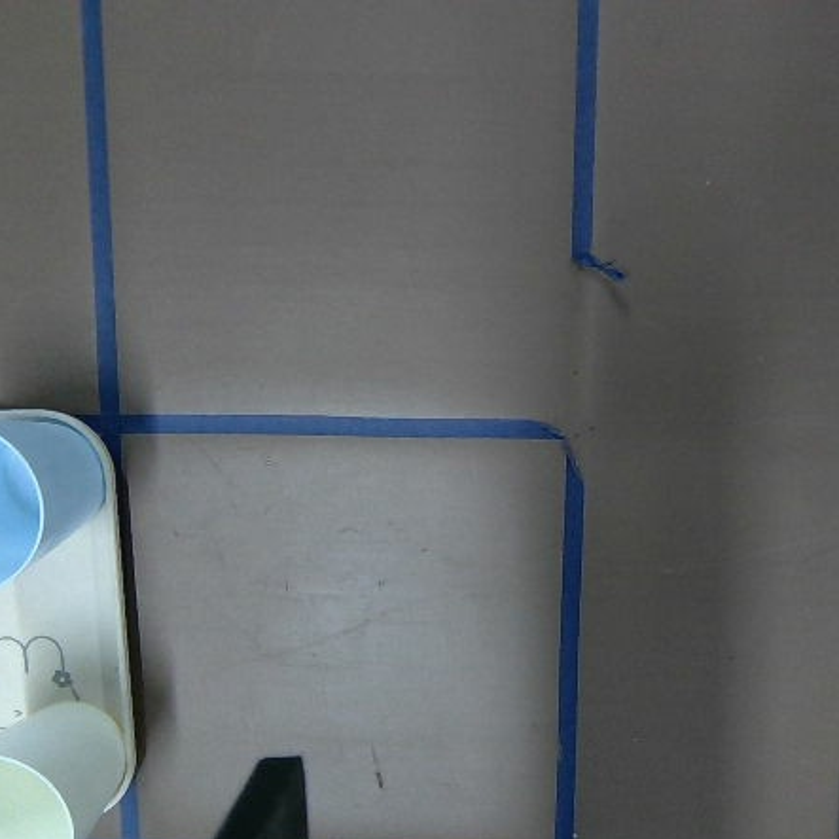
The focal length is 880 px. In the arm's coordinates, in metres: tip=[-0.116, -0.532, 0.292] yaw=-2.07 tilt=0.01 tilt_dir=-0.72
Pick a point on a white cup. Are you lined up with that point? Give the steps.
White cup: at (2, 815)
Spot straight below the gripper: (541, 511)
Offset right in the picture ≈ -0.280 m
Offset up in the picture ≈ -0.147 m
Picture right, in the arm's axes = (cos(yaw), sin(yaw)) = (cos(-2.07), sin(-2.07)) = (-0.479, -0.878)
Picture up, in the arm's axes = (-sin(yaw), cos(yaw)) = (0.878, -0.479)
Move = offset right * picture right + offset up * picture up = -0.280 * (-0.479, -0.878) + (-0.147) * (0.878, -0.479) = (0.005, 0.316) m
New position = tip + move = (-0.116, -0.532) + (0.005, 0.316) = (-0.111, -0.216) m
Length of the move = sqrt(0.005^2 + 0.316^2) = 0.316 m
Lined up (within 0.02 m)? 0.316 >= 0.02, so no
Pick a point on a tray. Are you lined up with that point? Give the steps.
Tray: at (36, 642)
Spot straight below the gripper: (541, 511)
Offset right in the picture ≈ -0.272 m
Offset up in the picture ≈ -0.066 m
Picture right, in the arm's axes = (cos(yaw), sin(yaw)) = (cos(-2.07), sin(-2.07)) = (-0.479, -0.878)
Picture up, in the arm's axes = (-sin(yaw), cos(yaw)) = (0.878, -0.479)
Move = offset right * picture right + offset up * picture up = -0.272 * (-0.479, -0.878) + (-0.066) * (0.878, -0.479) = (0.072, 0.270) m
New position = tip + move = (-0.116, -0.532) + (0.072, 0.270) = (-0.044, -0.262) m
Length of the move = sqrt(0.072^2 + 0.270^2) = 0.279 m
Lined up (within 0.02 m)? 0.279 >= 0.02, so no
